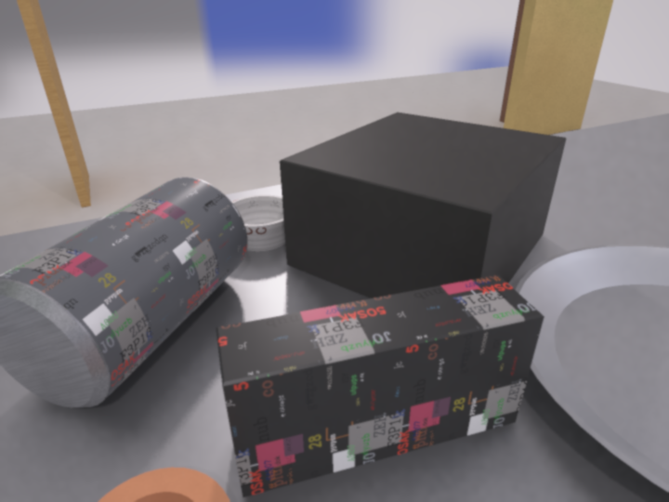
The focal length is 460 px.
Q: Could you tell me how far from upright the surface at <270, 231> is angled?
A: ~8 deg
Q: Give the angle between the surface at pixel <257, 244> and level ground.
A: ~70 deg
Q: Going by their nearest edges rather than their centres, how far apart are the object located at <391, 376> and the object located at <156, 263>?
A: ~4.7 centimetres
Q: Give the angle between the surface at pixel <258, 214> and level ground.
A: ~72 deg
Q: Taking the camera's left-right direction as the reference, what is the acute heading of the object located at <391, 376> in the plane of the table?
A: ~16 deg
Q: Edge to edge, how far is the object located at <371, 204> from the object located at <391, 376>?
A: ~2.7 centimetres
